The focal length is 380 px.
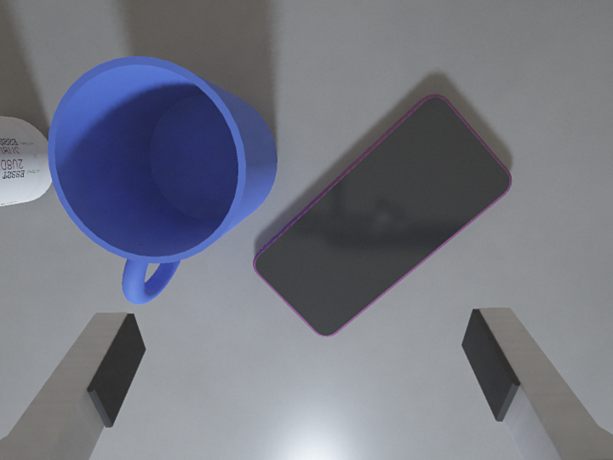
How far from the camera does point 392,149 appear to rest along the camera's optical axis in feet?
0.712

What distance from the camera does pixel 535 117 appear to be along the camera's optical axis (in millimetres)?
216

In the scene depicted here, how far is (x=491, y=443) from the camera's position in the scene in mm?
262

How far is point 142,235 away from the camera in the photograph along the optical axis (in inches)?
7.18

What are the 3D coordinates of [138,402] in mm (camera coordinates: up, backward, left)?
(-127, -276, 124)

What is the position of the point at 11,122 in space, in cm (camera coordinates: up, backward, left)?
(6.3, -21.9, 17.2)

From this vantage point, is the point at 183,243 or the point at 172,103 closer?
the point at 183,243

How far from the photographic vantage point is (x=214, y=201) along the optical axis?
236mm

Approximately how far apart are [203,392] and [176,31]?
0.238 meters

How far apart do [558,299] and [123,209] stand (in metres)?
0.262

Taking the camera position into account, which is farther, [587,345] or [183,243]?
[587,345]

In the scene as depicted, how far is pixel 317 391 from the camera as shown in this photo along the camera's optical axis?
10.36 inches

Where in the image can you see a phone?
(383, 216)

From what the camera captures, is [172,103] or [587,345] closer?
[172,103]

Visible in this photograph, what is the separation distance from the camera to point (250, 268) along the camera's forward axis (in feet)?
0.812

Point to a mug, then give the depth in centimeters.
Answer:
[157, 164], 23.3 centimeters

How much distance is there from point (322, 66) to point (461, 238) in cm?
13.4

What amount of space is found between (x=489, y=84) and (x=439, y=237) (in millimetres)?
91

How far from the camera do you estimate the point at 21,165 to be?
0.212 metres
